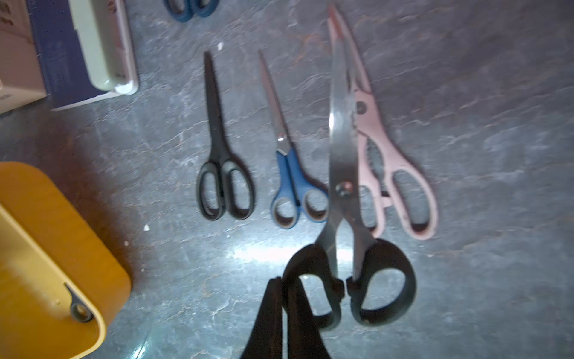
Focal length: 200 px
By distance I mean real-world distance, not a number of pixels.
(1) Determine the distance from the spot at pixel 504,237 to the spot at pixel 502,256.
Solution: 0.016 metres
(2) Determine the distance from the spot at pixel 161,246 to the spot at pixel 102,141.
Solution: 0.166 metres
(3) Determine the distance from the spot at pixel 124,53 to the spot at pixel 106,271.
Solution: 0.258 metres
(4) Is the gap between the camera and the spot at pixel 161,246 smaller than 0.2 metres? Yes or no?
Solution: no
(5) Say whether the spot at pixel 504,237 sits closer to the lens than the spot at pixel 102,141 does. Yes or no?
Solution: yes
